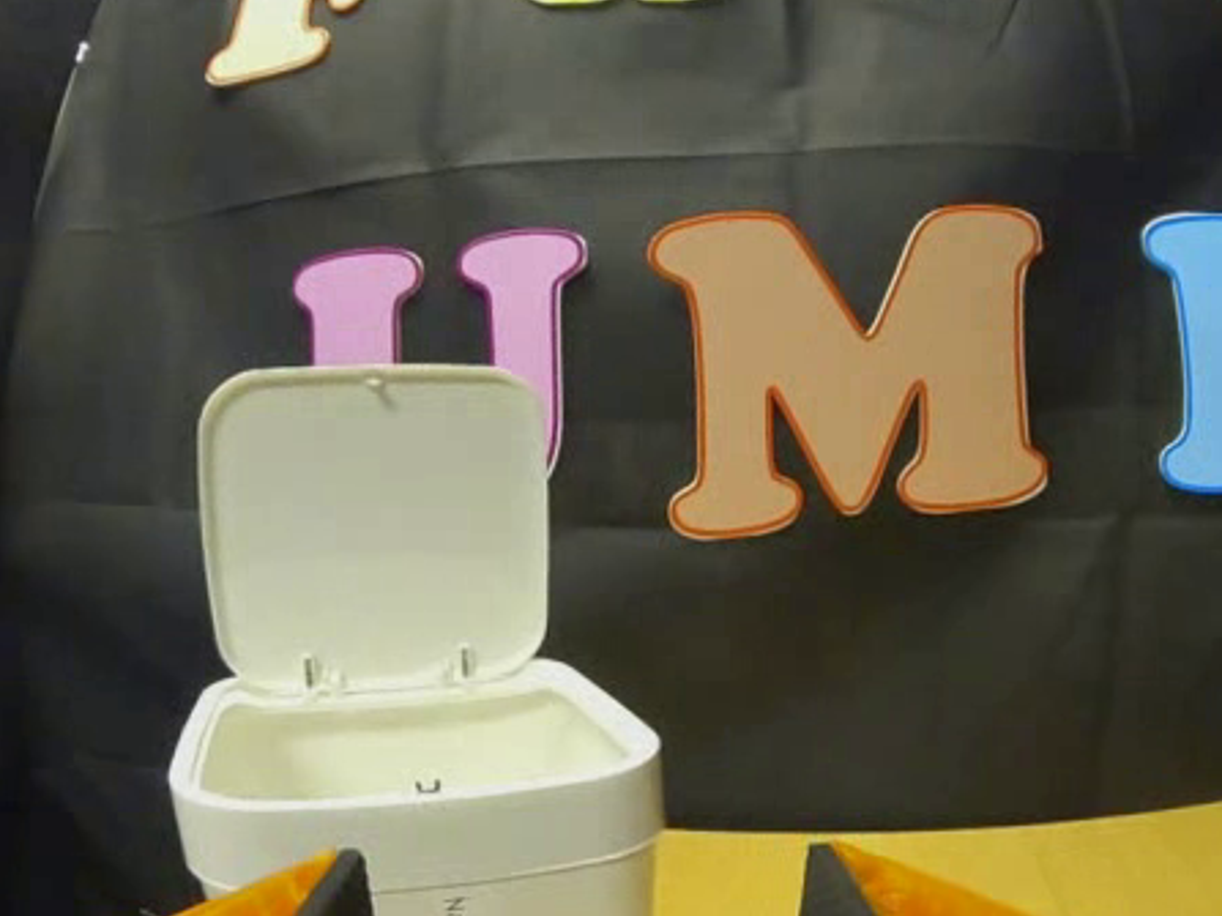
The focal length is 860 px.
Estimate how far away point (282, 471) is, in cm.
41.0
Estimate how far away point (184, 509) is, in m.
0.834
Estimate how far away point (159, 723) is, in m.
0.834
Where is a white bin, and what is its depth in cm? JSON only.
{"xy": [411, 745], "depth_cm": 43.4}
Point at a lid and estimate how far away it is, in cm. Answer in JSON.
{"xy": [373, 463], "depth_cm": 42.9}
